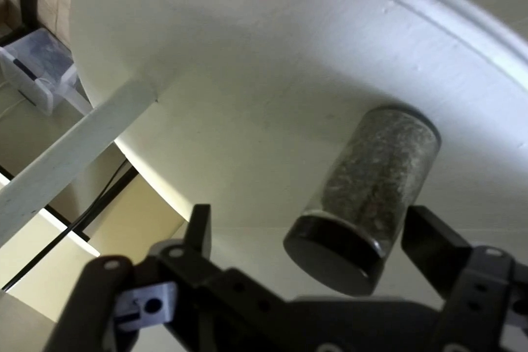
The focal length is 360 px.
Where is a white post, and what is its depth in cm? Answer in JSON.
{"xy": [45, 157], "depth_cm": 29.5}
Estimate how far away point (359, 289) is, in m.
0.156
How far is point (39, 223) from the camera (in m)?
2.050
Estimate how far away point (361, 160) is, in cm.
17.2
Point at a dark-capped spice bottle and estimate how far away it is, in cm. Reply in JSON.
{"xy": [373, 173], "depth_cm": 16.6}
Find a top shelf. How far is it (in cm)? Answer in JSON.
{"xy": [236, 136], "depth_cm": 31.6}
